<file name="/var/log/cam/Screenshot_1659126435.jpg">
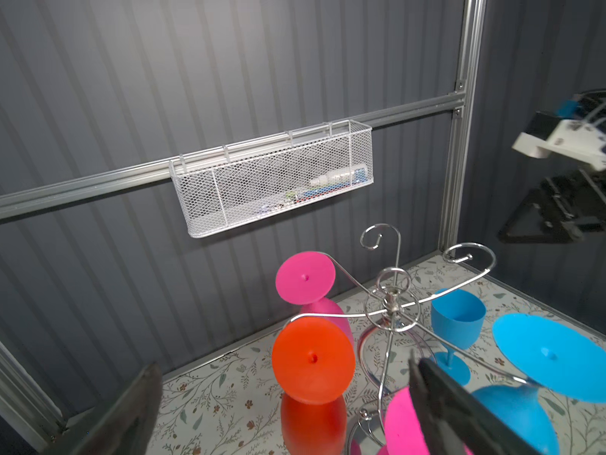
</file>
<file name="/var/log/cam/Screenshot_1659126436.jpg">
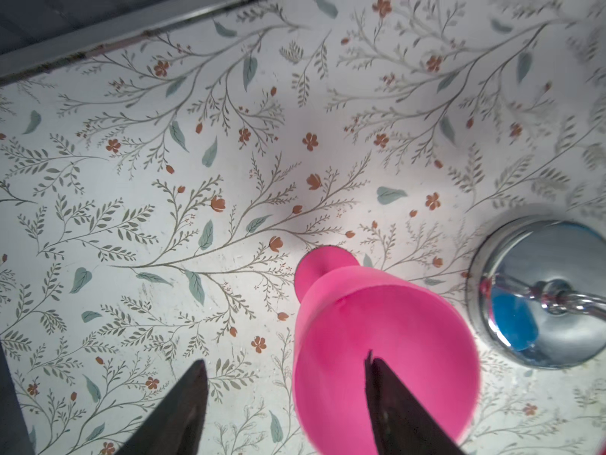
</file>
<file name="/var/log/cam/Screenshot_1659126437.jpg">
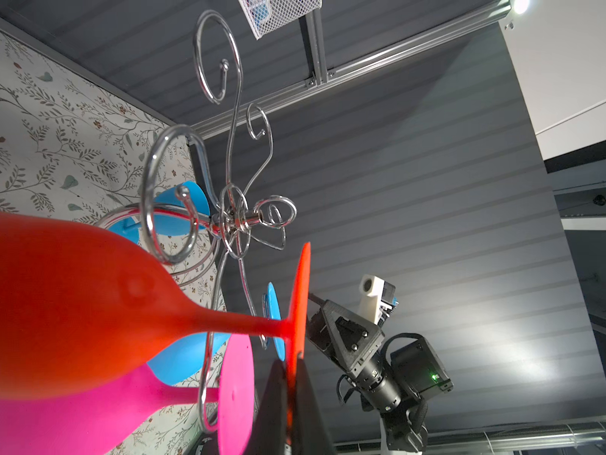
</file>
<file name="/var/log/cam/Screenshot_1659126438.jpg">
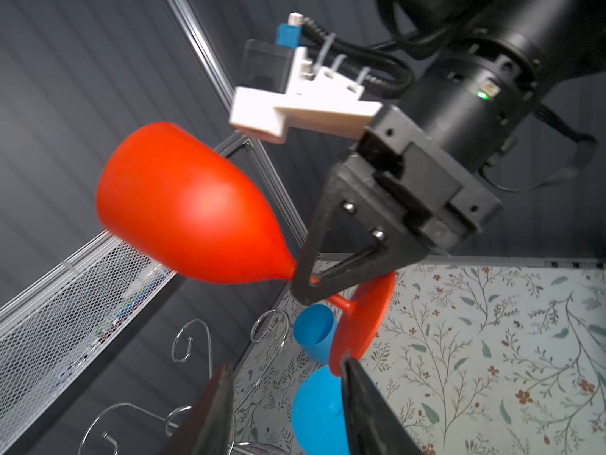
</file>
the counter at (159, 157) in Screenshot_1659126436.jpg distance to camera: 27 centimetres
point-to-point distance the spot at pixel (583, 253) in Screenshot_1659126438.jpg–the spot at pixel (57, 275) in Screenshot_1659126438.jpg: 101 centimetres
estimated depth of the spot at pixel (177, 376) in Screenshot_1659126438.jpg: 59 centimetres
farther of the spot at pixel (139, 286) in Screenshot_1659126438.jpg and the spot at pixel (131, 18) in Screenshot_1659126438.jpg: the spot at pixel (131, 18) in Screenshot_1659126438.jpg
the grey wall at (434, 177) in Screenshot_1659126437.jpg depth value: 73 centimetres
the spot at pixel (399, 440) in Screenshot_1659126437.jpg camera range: 39 centimetres
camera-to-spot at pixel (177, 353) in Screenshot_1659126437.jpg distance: 24 centimetres
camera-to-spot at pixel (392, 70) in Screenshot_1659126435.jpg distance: 63 centimetres
